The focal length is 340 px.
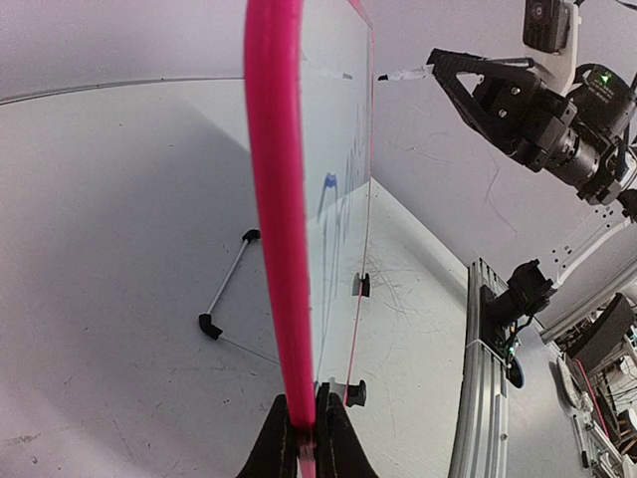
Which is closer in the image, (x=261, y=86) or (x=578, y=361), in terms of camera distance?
(x=261, y=86)

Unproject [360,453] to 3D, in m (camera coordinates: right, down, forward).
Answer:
(0.011, 0.047, 0.062)

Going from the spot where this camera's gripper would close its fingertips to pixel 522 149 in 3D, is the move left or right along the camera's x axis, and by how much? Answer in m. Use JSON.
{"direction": "right", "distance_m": 0.162}

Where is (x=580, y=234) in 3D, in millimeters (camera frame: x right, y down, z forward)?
(476, 3, 465)

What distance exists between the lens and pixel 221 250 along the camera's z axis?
1.207 feet

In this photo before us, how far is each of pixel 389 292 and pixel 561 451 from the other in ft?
1.75

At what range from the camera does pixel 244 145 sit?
1.814ft

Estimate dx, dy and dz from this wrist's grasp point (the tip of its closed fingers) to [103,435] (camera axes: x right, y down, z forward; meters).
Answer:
(-0.145, 0.089, 0.083)

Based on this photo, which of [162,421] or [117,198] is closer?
[162,421]

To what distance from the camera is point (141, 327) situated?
0.834ft

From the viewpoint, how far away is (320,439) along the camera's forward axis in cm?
7.1

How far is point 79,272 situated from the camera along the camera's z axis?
248mm

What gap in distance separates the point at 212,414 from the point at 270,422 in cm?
20.5

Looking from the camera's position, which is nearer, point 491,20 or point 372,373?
point 372,373

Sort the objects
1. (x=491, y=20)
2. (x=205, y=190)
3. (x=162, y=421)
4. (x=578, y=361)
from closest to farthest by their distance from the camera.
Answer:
(x=162, y=421), (x=205, y=190), (x=491, y=20), (x=578, y=361)

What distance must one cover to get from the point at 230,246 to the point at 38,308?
21.9cm

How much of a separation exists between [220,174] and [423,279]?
39.2 cm

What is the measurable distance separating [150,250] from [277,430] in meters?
0.29

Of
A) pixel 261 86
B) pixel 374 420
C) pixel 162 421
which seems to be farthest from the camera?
pixel 374 420

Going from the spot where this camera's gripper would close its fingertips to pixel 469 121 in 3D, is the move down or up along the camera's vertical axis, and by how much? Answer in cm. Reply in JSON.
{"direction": "up", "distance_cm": 14.0}

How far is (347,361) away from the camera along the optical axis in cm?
35.3

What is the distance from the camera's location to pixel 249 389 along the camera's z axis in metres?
0.27

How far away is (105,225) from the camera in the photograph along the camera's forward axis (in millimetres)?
295

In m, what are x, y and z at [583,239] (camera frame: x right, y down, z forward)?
(0.478, 0.012, 0.459)

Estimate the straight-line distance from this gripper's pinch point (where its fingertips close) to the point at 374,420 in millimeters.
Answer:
272

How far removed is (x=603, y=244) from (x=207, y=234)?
0.86 meters

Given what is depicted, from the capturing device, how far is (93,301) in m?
0.24
